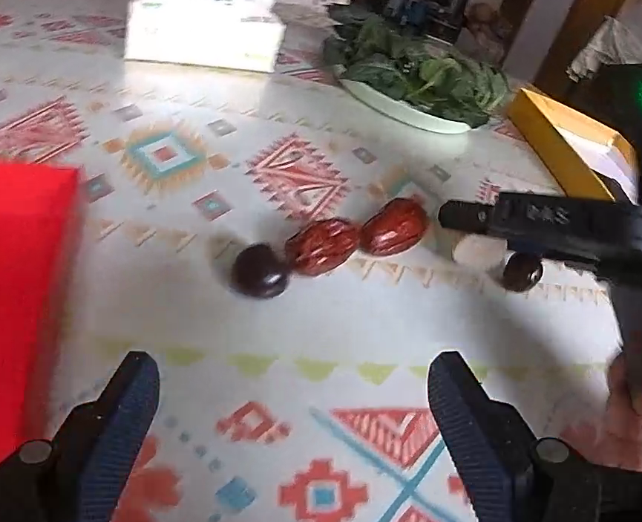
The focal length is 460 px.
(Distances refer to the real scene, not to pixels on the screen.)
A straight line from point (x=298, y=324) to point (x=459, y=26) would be 391.1 centimeters long.
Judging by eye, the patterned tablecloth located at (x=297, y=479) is 17.0 centimeters from the camera.
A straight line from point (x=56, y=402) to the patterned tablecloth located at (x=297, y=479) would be 10.2 centimeters long.
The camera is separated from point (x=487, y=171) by 41.0 centimeters.
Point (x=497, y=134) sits 48.8 centimeters from the camera.
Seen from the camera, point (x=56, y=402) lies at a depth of 15.5 centimeters.
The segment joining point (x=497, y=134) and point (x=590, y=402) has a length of 34.0 centimeters.
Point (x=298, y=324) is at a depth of 22.3 centimeters.
